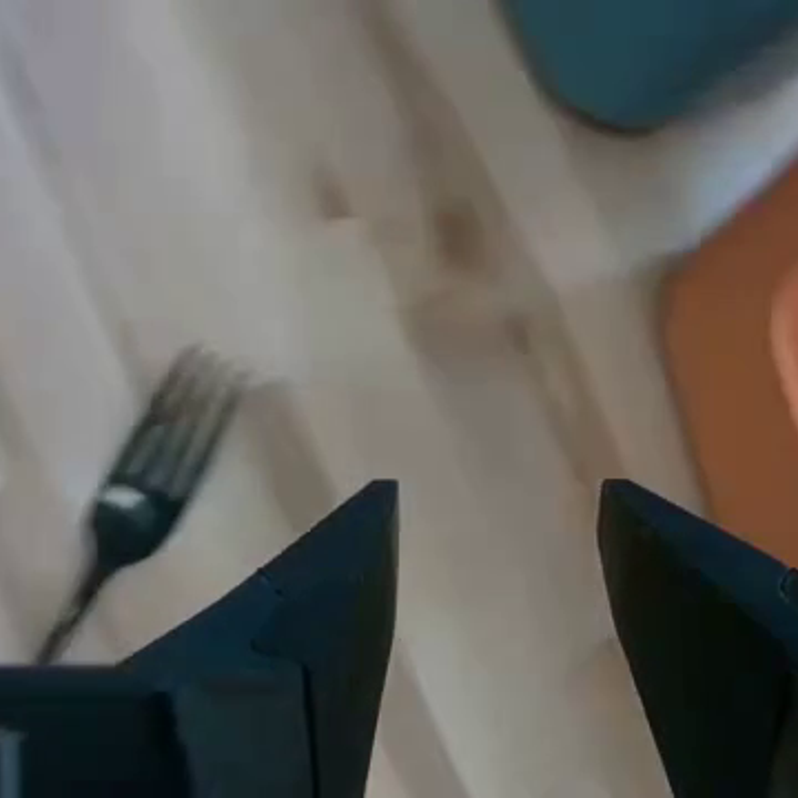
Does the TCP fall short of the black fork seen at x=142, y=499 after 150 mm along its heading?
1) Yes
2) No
2) No

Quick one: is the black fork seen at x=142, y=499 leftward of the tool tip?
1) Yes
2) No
1) Yes

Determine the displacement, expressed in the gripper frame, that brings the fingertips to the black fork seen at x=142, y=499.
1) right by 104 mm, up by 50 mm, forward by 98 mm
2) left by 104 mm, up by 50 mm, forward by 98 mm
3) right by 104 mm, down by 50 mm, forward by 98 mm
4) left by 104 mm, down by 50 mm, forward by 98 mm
4) left by 104 mm, down by 50 mm, forward by 98 mm

